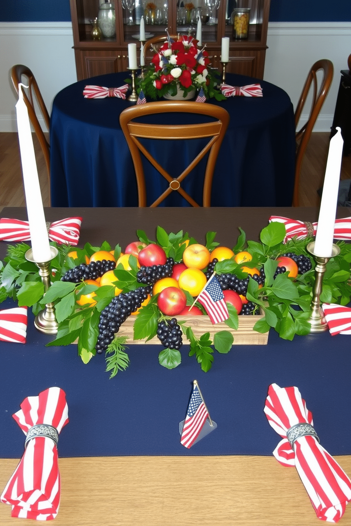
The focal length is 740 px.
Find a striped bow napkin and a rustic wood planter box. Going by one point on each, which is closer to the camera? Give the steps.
Striped bow napkin: at (104, 91), depth ≈ 283.7 cm
Rustic wood planter box: at (203, 328), depth ≈ 129.6 cm
Compare the depths: 129.6 < 283.7
Answer: rustic wood planter box
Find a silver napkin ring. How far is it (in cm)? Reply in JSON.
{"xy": [42, 433], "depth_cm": 111.9}
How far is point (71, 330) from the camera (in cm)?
127.0
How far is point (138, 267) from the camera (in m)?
1.361
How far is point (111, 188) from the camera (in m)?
2.616
